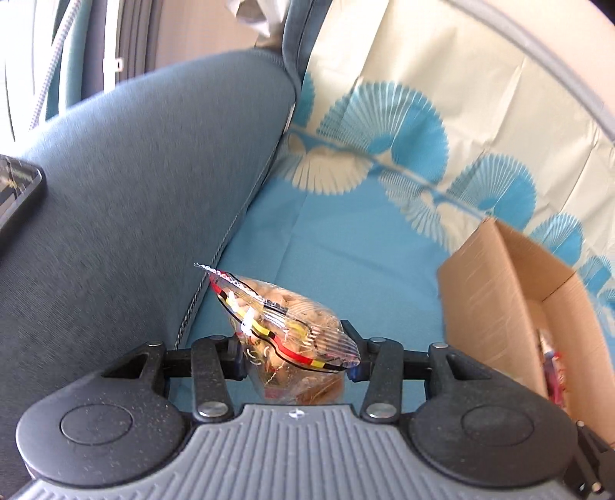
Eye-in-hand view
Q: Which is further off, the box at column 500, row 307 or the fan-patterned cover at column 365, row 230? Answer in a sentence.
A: Between the box at column 500, row 307 and the fan-patterned cover at column 365, row 230, the object deeper in the scene is the fan-patterned cover.
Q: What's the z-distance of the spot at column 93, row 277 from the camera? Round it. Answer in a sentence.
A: The spot at column 93, row 277 is at a depth of 11 centimetres.
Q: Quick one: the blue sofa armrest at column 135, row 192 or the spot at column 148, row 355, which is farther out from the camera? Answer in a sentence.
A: Of the spot at column 148, row 355 and the blue sofa armrest at column 135, row 192, the camera is farther from the blue sofa armrest at column 135, row 192.
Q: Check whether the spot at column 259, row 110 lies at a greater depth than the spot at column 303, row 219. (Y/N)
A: N
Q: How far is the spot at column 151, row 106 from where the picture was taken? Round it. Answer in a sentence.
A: The distance between the lens and the spot at column 151, row 106 is 18 centimetres.
